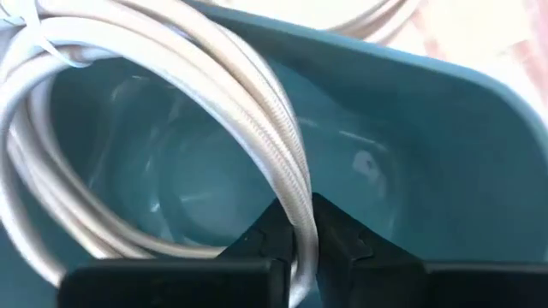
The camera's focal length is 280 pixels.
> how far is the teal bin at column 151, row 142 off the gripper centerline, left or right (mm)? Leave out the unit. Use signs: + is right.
-83
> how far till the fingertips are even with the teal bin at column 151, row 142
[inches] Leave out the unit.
2.3
